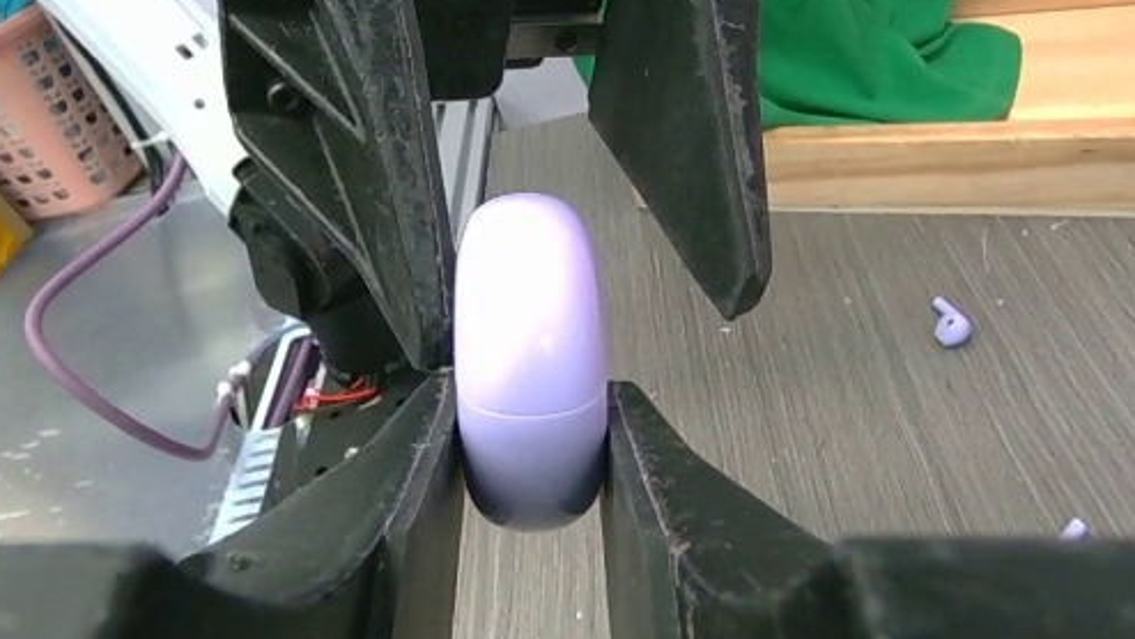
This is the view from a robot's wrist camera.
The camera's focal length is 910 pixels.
<question>For this image, determine the depth of the lilac round disc. Measure in millimetres. Reply in plain English.</question>
<answer>Looks like 115 millimetres.</answer>
<question>Quick one: is the lilac round disc under 31 millimetres wide? Return a boolean.</question>
<answer>true</answer>
<question>Along its longest axis, how long is the lilac round disc, in millimetres? Reply in plain English.</question>
<answer>I'd say 46 millimetres.</answer>
